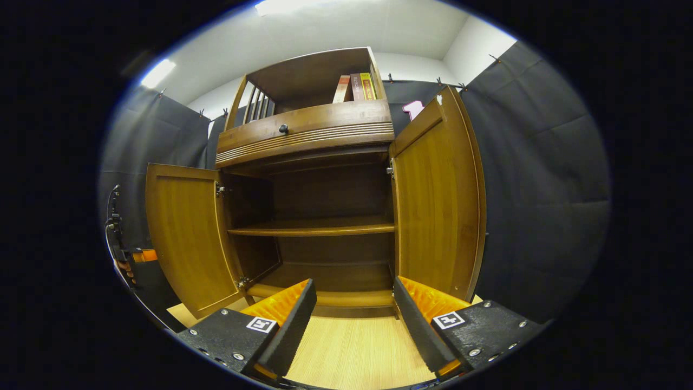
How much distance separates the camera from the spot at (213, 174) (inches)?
Around 17.0 inches
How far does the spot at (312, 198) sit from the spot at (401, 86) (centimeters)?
Around 111.8 centimeters
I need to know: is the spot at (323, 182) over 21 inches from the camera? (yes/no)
Yes
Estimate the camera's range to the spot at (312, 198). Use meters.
Around 0.794 meters
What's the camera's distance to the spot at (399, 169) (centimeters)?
Around 37.1 centimeters
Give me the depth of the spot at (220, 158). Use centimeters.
Around 43.1 centimeters
